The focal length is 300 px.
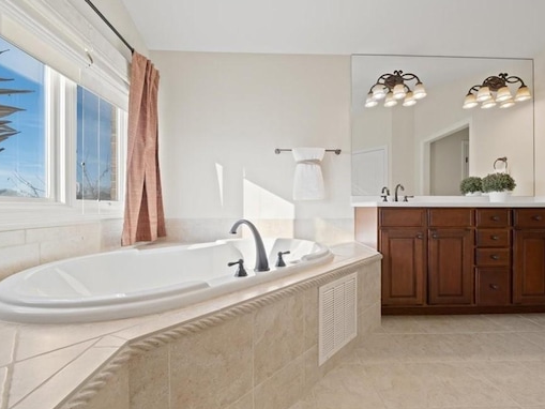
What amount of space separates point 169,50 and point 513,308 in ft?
11.8

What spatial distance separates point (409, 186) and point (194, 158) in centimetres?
201

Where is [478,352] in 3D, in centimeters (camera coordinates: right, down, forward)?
(120, 86, 170)

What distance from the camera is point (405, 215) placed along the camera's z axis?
2274 millimetres

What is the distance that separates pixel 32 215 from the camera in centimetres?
146

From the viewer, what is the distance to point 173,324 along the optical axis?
0.83m

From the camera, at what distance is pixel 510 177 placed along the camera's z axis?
2675 mm

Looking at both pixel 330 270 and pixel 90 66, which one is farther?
pixel 90 66

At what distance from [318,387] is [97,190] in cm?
183

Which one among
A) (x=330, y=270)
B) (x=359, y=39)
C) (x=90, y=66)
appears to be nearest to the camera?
(x=330, y=270)

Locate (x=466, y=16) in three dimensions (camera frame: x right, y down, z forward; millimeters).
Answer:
(1601, -1546, 2481)

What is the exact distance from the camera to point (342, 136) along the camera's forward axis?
2836 mm

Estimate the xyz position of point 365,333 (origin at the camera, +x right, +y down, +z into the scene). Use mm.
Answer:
(605, 834, 1919)

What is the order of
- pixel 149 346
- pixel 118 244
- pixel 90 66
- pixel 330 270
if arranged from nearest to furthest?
pixel 149 346 < pixel 330 270 < pixel 90 66 < pixel 118 244

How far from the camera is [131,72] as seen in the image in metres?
2.36

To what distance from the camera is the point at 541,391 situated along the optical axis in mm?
1339

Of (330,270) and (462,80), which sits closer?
(330,270)

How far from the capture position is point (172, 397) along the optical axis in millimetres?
836

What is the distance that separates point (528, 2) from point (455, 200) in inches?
65.0

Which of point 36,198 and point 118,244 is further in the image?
point 118,244

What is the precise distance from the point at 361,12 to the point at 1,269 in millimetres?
2794

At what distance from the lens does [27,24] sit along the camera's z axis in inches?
55.1

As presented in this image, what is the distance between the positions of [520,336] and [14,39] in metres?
3.21
